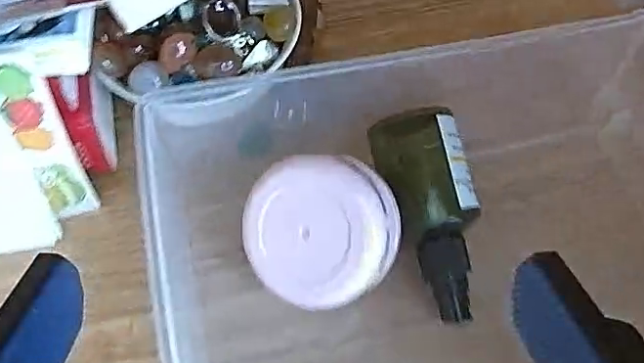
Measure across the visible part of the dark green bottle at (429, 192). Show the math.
Actual span ≈ 9.5 cm
Edge pixels: (405, 112), (469, 319)
Span in the image = √((469 − 405)² + (319 − 112)²) = 217 px
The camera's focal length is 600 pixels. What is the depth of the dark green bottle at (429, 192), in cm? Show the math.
Distance from the camera = focal length × actual span / span in the image = 600 × 9.5 / 217 = 26.3 cm
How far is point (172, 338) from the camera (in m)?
0.175
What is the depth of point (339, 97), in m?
0.257
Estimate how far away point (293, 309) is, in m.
0.253
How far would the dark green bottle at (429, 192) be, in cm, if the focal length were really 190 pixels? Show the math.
Distance from the camera = focal length × actual span / span in the image = 190 × 9.5 / 217 = 8.3 cm
